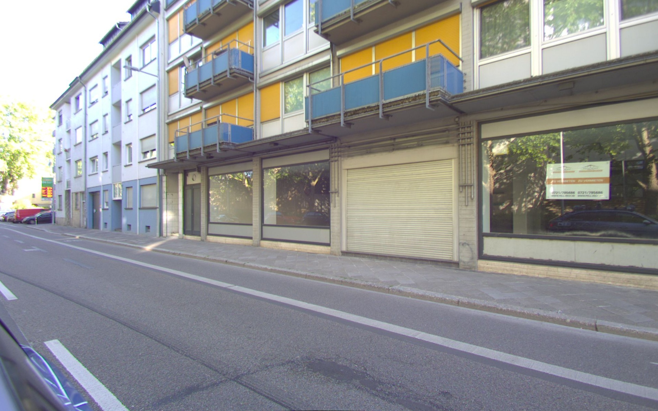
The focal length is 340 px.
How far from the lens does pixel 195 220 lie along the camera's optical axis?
1648 cm

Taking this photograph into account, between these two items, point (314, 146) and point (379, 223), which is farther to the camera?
point (314, 146)

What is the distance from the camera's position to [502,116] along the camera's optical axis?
292 inches

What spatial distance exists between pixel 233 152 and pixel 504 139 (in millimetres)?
9249

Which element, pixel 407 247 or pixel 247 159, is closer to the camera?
pixel 407 247

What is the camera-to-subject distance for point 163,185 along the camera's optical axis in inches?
733

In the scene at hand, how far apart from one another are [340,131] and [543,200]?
30.8 ft

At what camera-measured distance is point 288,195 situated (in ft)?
64.2

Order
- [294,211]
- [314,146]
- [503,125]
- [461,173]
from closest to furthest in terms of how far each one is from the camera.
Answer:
[503,125], [461,173], [314,146], [294,211]

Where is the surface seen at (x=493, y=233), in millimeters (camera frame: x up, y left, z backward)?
(-623, -3769, -7597)

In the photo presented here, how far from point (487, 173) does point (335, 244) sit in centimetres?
467

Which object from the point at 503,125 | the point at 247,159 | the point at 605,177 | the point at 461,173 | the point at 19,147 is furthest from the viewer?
the point at 19,147

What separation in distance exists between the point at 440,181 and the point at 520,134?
1.96 metres

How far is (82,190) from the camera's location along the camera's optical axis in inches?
1176

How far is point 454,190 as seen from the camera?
823 cm

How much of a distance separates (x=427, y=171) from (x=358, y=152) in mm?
2157

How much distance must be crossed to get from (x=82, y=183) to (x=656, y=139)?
35.8 meters

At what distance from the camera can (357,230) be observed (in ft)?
33.2

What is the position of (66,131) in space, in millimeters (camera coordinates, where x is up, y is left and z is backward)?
(7152, 25733, -34202)

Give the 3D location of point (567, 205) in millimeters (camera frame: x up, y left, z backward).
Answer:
(-51, -12902, -18141)

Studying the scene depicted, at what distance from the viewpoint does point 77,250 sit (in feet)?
46.6

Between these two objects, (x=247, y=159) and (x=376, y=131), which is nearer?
(x=376, y=131)

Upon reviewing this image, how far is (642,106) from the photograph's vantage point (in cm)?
603
